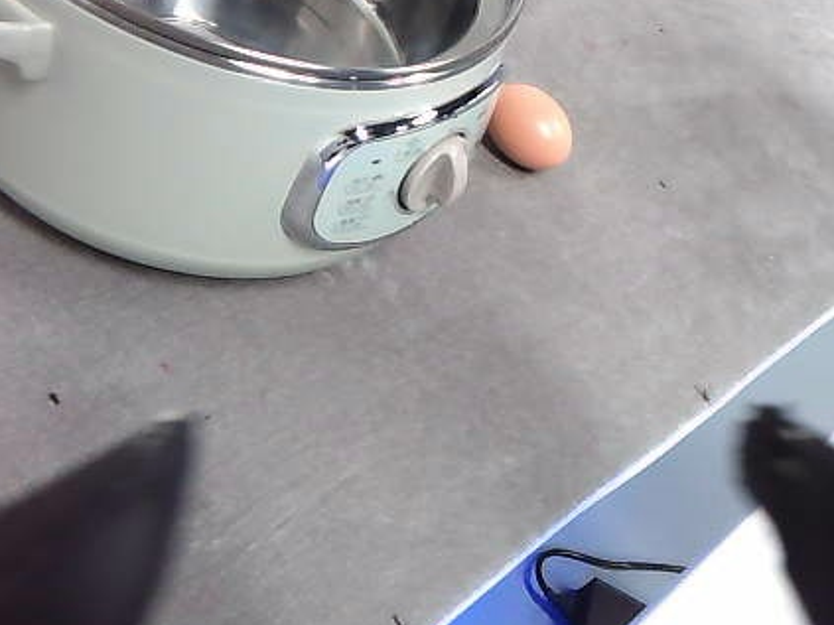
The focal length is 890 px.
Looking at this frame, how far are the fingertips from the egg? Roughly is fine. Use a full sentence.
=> The egg sits 16 inches from the gripper's fingertips.
